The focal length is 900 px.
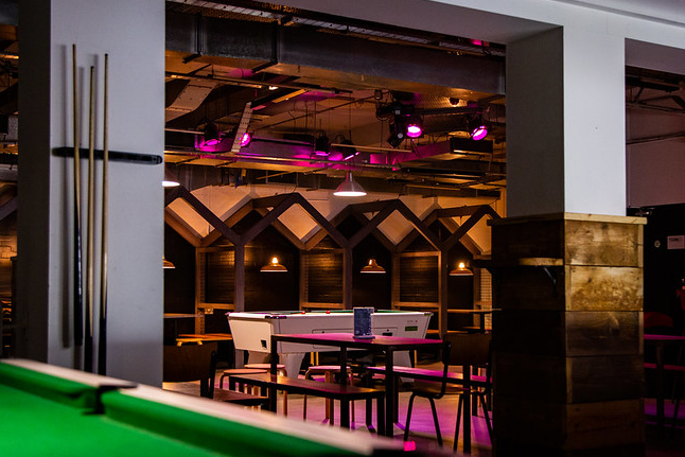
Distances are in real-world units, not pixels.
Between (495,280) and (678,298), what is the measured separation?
19.9 ft

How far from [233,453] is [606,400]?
4045mm

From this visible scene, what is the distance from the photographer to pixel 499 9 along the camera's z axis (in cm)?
542

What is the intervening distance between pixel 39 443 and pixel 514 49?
465 centimetres

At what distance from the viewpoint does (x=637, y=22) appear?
5.98m

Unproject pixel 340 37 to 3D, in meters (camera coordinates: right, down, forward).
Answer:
(-0.01, -1.40, 6.62)

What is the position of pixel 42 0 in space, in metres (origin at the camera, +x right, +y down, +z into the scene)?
(-1.42, -1.08, 4.27)

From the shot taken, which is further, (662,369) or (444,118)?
(444,118)

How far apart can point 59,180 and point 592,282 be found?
3.12 meters

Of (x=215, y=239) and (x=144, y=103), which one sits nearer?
(x=144, y=103)

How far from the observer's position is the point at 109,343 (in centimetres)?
422

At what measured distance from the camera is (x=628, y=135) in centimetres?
1159

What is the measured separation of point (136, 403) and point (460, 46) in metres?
5.88

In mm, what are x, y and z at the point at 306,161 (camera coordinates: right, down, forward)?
(-470, -883, 11901)

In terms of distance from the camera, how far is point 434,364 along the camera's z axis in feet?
49.0

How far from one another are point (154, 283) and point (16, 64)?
548cm

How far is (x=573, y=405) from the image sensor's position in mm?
5215

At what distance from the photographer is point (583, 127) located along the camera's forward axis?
5647mm

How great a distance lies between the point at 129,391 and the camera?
8.00ft

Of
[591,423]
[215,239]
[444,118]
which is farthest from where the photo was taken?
[215,239]

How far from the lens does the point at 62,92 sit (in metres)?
4.18

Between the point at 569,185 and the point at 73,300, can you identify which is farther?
the point at 569,185

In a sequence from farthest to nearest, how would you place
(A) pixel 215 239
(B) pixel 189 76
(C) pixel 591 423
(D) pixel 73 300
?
1. (A) pixel 215 239
2. (B) pixel 189 76
3. (C) pixel 591 423
4. (D) pixel 73 300
